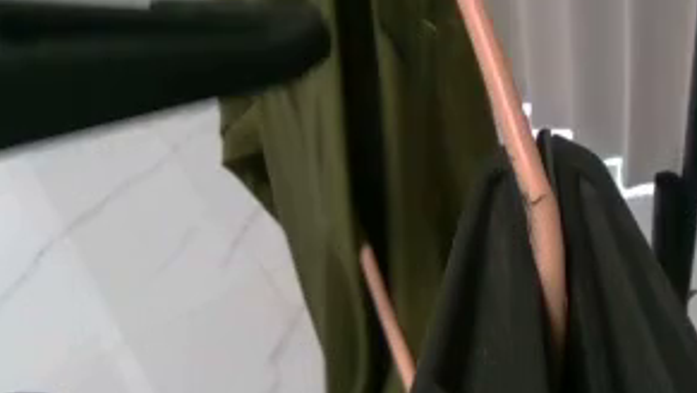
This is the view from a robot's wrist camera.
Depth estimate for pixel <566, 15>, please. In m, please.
Roughly 1.709 meters.
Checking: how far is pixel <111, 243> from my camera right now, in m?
Its depth is about 1.980 meters.
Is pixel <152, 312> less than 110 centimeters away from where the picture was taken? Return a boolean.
false
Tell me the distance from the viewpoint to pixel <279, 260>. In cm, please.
Roughly 182.3 centimeters.
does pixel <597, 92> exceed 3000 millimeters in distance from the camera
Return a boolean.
false
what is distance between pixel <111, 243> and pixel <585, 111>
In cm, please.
approx 119.0 centimeters
